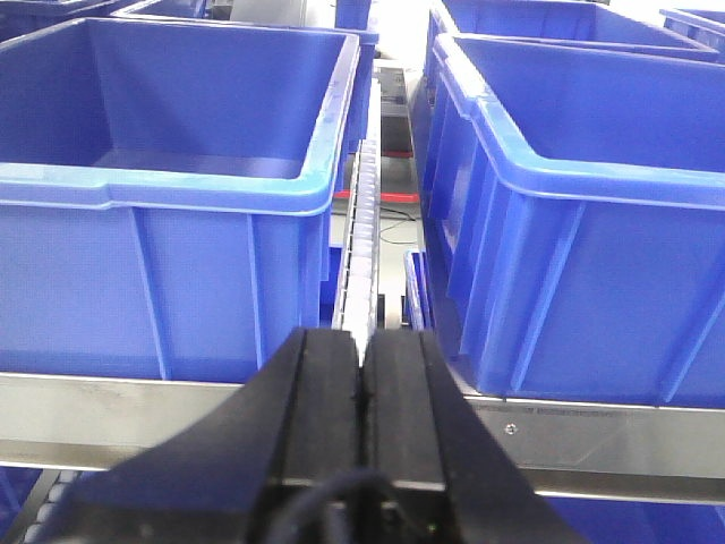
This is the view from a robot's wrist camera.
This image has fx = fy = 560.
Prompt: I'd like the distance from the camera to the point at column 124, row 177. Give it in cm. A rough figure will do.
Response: That's 29 centimetres.

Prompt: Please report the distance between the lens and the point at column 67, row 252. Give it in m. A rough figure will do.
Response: It's about 0.32 metres away.

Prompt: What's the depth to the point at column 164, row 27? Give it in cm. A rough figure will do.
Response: I'd estimate 67 centimetres.

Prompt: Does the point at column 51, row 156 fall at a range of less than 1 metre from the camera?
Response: Yes

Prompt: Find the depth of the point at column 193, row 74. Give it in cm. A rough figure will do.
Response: It's about 69 centimetres away.

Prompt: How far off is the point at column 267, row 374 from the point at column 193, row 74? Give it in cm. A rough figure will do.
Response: It's about 67 centimetres.

